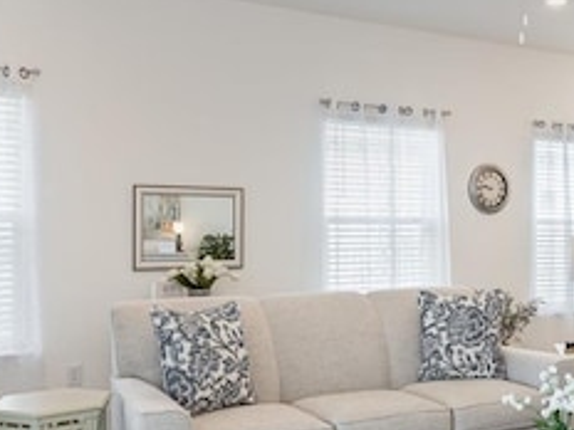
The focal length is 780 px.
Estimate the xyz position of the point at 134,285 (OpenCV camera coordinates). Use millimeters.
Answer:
(-861, 428, 5057)

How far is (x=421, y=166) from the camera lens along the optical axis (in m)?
5.70

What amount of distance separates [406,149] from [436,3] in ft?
3.62

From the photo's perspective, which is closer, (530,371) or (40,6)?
(530,371)

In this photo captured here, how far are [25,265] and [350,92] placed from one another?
229cm

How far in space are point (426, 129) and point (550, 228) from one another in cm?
136

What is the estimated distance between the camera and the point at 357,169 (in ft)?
18.1

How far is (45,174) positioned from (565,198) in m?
3.79

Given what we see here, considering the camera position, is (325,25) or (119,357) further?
(325,25)

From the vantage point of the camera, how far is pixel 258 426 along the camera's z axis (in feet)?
10.9

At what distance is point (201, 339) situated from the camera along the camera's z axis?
3667 mm

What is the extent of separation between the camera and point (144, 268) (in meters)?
5.07

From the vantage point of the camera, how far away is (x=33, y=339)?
189 inches

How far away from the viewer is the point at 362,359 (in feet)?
13.4

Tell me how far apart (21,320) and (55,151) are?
0.96 m

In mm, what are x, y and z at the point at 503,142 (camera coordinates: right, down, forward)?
(1703, -581, 5985)

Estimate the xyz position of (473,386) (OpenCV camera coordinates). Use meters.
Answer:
(0.94, 0.87, 3.84)

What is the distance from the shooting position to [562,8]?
16.1 feet

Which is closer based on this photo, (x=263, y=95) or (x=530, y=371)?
(x=530, y=371)

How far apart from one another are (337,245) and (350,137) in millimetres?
764

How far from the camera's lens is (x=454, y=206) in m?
5.79
